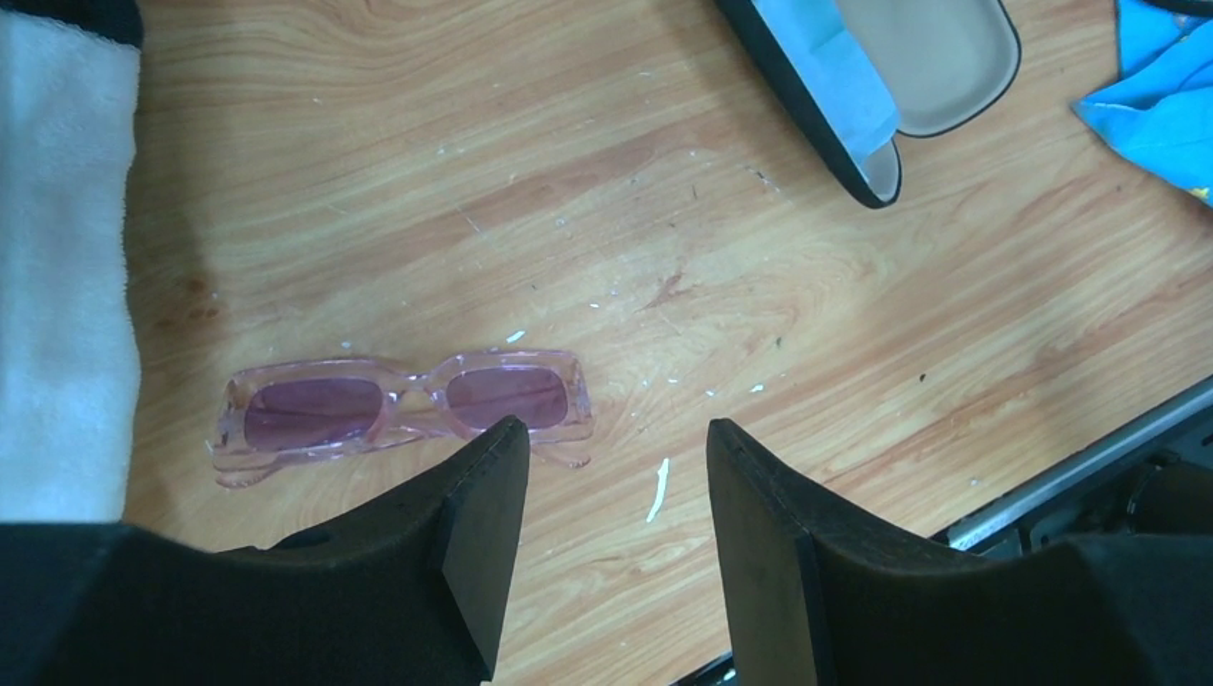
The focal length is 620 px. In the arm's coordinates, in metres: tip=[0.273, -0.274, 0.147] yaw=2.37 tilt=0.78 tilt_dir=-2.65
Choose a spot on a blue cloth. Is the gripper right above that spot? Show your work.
Blue cloth: at (1147, 113)
Where the gripper would land: (532, 350)
Error right in the image ≈ 0.323 m
Error up in the image ≈ 0.122 m
Image right, in the arm's axes = (cos(yaw), sin(yaw)) = (cos(2.37), sin(2.37)) = (-0.717, 0.697)
Image up, in the arm's axes = (-sin(yaw), cos(yaw)) = (-0.697, -0.717)
Move = error right × image right + error up × image up = 0.323 × (-0.717, 0.697) + 0.122 × (-0.697, -0.717) = (-0.317, 0.138) m
Target = tip + move = (0.273, -0.274) + (-0.317, 0.138) = (-0.044, -0.136) m
Distance to move = √((-0.317)² + 0.138²) = 0.346 m
Lined up (within 0.02 m)? 0.346 ≥ 0.02, so no
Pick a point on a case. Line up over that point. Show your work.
Case: at (881, 67)
Where the gripper would land: (532, 350)
Error right in the image ≈ 0.167 m
Error up in the image ≈ 0.134 m
Image right, in the arm's axes = (cos(yaw), sin(yaw)) = (cos(2.37), sin(2.37)) = (-0.717, 0.697)
Image up, in the arm's axes = (-sin(yaw), cos(yaw)) = (-0.697, -0.717)
Move = error right × image right + error up × image up = 0.167 × (-0.717, 0.697) + 0.134 × (-0.697, -0.717) = (-0.213, 0.020) m
Target = tip + move = (0.273, -0.274) + (-0.213, 0.020) = (0.060, -0.254) m
Distance to move = √((-0.213)² + 0.020²) = 0.214 m
Lined up already (within 0.02 m)? 0.214 ≥ 0.02, so no
